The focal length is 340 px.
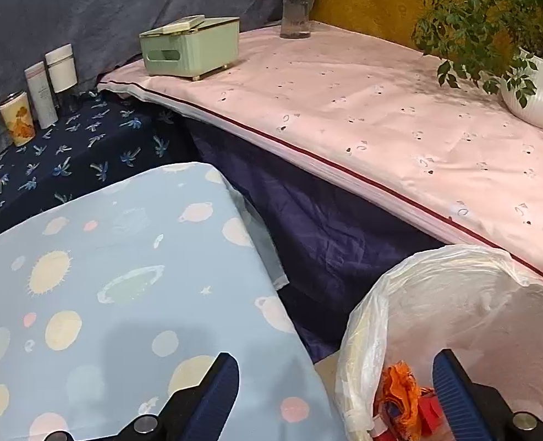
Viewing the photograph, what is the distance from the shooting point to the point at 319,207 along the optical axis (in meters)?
0.666

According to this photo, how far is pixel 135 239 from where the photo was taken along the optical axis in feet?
1.156

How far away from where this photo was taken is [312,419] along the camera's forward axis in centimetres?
19.8

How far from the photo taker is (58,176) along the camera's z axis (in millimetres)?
590

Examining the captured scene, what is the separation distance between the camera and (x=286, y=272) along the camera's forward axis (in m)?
0.851

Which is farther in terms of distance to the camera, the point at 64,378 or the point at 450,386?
the point at 64,378

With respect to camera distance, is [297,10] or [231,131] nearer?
[231,131]

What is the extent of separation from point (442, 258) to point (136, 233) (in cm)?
31.6

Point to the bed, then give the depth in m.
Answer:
(443, 150), 0.392 m

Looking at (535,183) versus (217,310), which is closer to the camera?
(217,310)

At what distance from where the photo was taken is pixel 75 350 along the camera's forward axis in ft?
0.827

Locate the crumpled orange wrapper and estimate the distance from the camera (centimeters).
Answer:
[401, 389], 27.5 centimeters

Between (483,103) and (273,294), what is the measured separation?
56.0 centimetres

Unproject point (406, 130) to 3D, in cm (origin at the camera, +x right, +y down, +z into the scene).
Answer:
(18.2, -13.0, 43.4)

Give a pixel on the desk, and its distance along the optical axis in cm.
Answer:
(58, 326), 27.3 cm

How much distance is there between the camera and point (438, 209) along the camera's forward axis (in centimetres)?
30.8

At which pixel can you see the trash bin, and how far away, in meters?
(492, 287), 0.275 meters

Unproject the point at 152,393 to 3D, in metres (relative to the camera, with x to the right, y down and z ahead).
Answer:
(-0.096, 0.125, 0.221)

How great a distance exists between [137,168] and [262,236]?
374 mm

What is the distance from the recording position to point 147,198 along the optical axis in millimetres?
408

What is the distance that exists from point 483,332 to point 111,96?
1.030 meters
